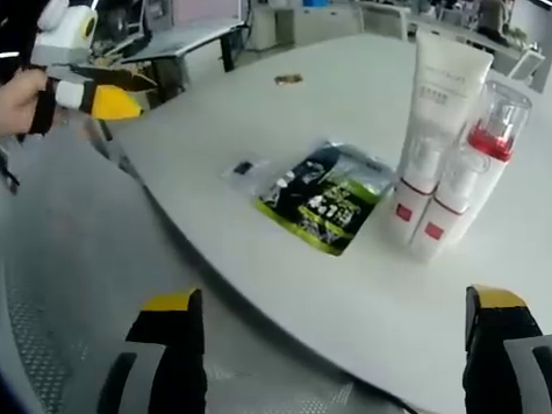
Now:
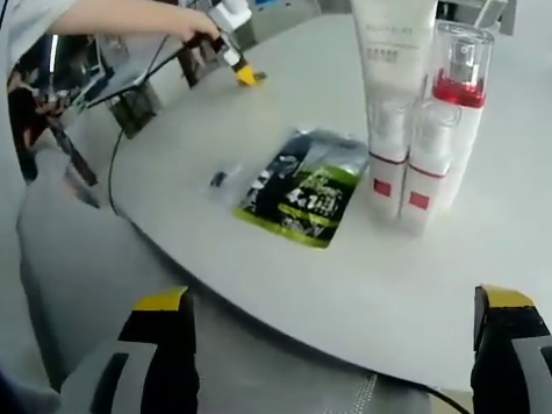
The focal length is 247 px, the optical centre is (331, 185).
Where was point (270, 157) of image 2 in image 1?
[297, 160]
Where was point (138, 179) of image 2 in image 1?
[159, 147]
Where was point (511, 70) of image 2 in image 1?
[534, 127]
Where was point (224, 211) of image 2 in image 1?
[244, 199]
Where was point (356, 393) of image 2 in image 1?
[337, 396]
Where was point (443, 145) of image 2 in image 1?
[468, 188]
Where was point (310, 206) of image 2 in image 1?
[329, 215]
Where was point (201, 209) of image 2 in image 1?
[221, 193]
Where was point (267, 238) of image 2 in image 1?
[282, 235]
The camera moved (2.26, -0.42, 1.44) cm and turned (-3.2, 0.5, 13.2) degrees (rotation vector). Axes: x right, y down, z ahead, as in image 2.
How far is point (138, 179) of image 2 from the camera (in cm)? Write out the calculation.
Match in image 1: (159, 147)
Lens distortion: too large to triangulate
Estimated depth: about 33.7 cm
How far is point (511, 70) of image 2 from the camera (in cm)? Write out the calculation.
Match in image 1: (534, 127)
Lens distortion: too large to triangulate
Estimated depth: about 45.0 cm
